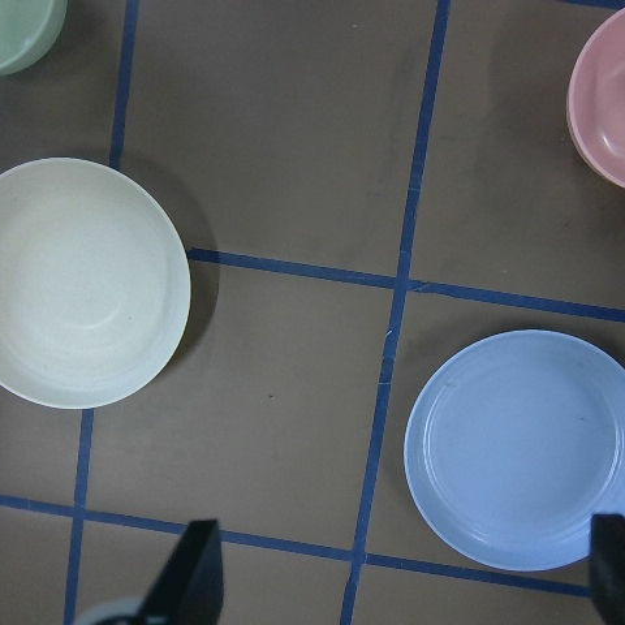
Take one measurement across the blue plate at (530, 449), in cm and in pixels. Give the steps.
Physical size: about 20.3 cm
Opposite edges: (431, 529), (624, 368)
Size in the image = sqrt((624 - 431)^2 + (529 - 368)^2) = 251 px
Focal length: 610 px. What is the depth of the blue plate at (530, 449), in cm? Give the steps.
Distance from the camera = focal length * physical size / size in the image = 610 * 20.3 / 251 = 49.3 cm
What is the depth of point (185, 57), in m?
0.49
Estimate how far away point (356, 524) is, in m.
0.53
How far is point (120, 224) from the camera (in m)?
0.49
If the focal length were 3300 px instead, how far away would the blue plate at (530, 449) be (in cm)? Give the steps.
Distance from the camera = focal length * physical size / size in the image = 3300 * 20.3 / 251 = 266.9 cm
